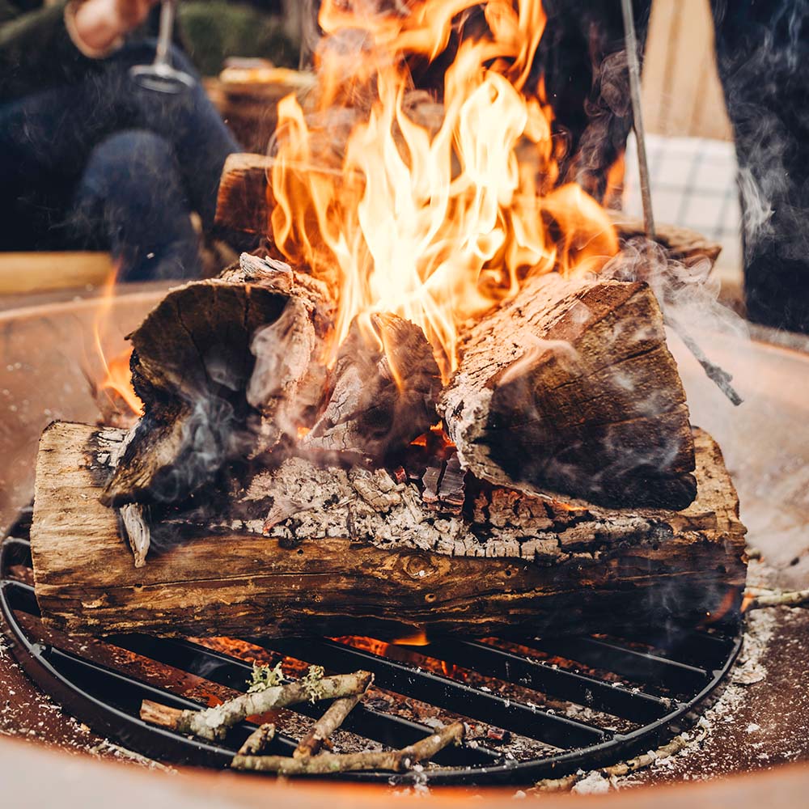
the large log at pixel 381,569 major axis length: 31.6 cm.
sensor-to-small stick at pixel 353,759 distance: 42.6 cm.
the small stick at pixel 353,759 major axis length: 9.0 cm.
the grate bar at pixel 243,670 depth estimate: 48.3 cm.
the large log at pixel 381,569 distance from viewpoint: 47.8 cm.
